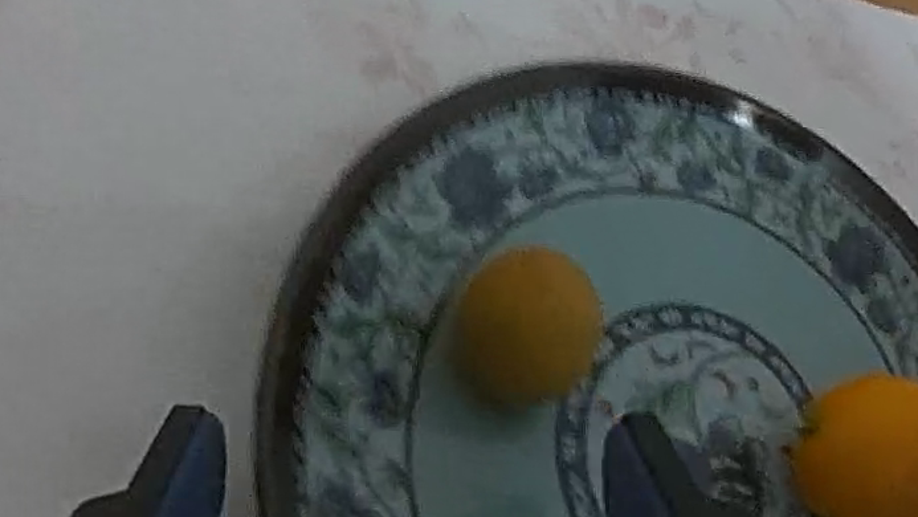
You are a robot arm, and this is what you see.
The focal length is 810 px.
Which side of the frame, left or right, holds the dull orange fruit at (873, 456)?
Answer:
Right.
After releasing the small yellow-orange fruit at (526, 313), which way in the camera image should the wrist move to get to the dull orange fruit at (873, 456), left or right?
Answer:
Right.
